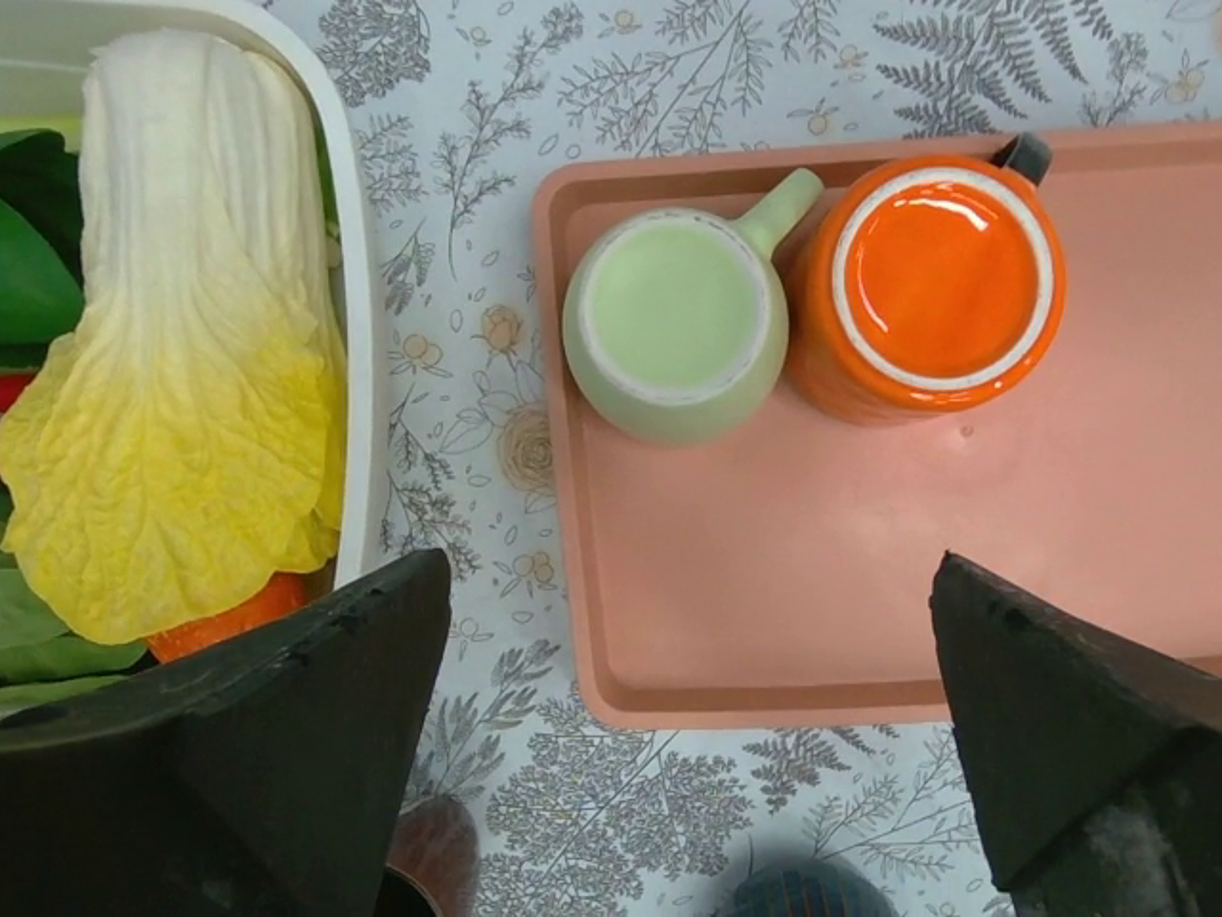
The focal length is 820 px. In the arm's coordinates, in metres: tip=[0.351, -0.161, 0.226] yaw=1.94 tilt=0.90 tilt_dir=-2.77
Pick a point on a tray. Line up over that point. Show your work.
Tray: at (1221, 478)
Where the gripper would land: (696, 526)
Gap right in the picture ≈ 0.222 m
Gap up in the picture ≈ 0.020 m
Picture right, in the arm's axes = (cos(yaw), sin(yaw)) = (cos(1.94), sin(1.94)) = (-0.361, 0.933)
Picture up, in the arm's axes = (-sin(yaw), cos(yaw)) = (-0.933, -0.361)
Move = gap right · picture right + gap up · picture up = 0.222 · (-0.361, 0.933) + 0.020 · (-0.933, -0.361) = (-0.099, 0.200) m
Goal = tip + move = (0.351, -0.161) + (-0.099, 0.200) = (0.252, 0.039) m
Length of the move = √((-0.099)² + 0.200²) = 0.223 m
Lined up before moving (within 0.02 m)? 0.223 ≥ 0.02, so no
